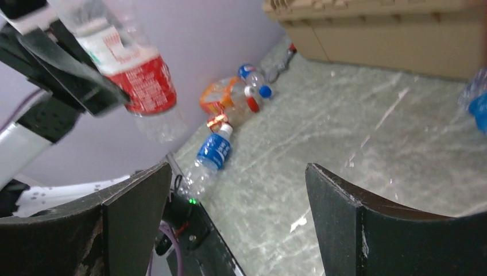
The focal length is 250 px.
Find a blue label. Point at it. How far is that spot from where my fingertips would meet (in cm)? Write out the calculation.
Where the fingertips would meet: pixel (238, 168), depth ≈ 14.9 cm
Blue label: pixel (215, 149), depth ≈ 60.2 cm
Ahead = object depth − fingertip depth = 60.2 − 14.9 = 45.3 cm
Right of the fingertips ≈ -7.2 cm
Down from the fingertips ≈ 1.1 cm
Total distance = √(ahead² + right² + down²) = √(45.3² + (-7.2)² + 1.1²) = 45.9 cm
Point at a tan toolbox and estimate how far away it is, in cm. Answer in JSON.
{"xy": [420, 37], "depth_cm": 37.2}
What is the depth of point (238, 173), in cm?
57.3
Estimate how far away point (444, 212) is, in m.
0.306
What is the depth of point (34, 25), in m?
0.256
